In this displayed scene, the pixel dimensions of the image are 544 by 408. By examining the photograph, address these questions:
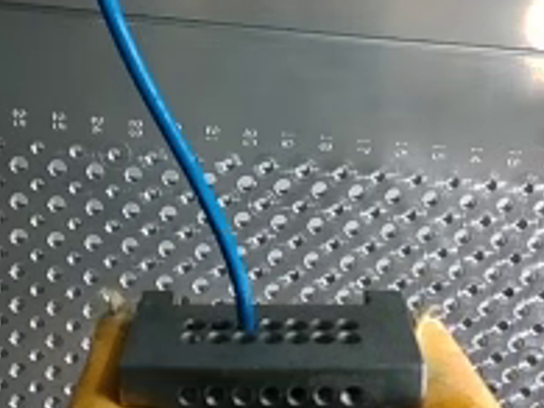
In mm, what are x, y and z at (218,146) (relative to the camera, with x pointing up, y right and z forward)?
(30, -28, 440)

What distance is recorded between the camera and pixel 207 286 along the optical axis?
46.2 cm

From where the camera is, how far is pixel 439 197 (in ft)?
1.48

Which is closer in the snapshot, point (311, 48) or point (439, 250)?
point (311, 48)

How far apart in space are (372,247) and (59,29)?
7.84 inches

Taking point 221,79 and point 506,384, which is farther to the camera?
point 506,384

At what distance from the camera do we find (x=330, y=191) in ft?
1.47

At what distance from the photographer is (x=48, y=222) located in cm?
44.9

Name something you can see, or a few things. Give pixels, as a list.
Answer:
- connector (272, 347)

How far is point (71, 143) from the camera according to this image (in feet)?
1.44

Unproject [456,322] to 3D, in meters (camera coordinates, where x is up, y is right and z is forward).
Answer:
(-0.067, 0.103, 0.471)

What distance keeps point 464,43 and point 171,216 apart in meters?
0.18

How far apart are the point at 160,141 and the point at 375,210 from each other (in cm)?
12.1

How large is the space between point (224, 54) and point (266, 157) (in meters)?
0.06

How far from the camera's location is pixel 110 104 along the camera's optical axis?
0.43m

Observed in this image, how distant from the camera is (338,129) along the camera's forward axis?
1.442 ft

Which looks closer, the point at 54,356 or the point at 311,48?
the point at 311,48

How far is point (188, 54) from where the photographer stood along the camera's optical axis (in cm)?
42.6
